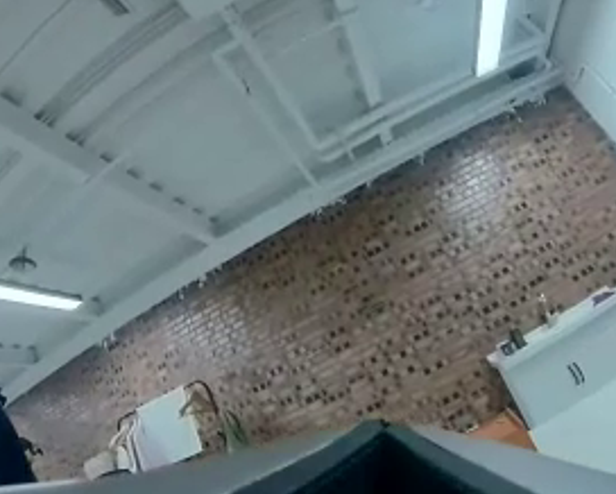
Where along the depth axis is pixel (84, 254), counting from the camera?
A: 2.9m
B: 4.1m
A
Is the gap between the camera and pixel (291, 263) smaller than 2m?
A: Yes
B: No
B
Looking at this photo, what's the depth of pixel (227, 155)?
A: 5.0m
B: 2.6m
B
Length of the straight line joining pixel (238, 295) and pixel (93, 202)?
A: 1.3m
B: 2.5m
A
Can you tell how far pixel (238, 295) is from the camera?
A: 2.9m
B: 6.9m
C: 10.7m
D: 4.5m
A
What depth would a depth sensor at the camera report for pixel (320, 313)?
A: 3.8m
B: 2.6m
B
